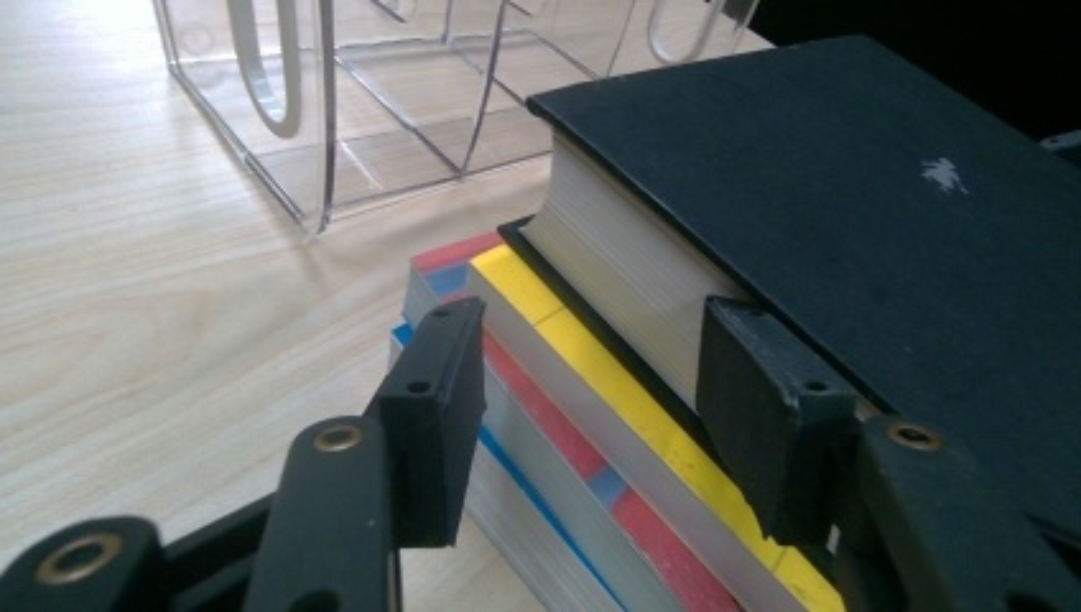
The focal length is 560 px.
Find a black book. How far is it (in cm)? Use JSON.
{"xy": [786, 179], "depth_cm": 11.3}
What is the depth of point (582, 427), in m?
0.128
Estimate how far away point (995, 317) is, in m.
0.099
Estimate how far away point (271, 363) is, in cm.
17.3
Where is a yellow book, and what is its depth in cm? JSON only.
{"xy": [653, 455], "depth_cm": 11.5}
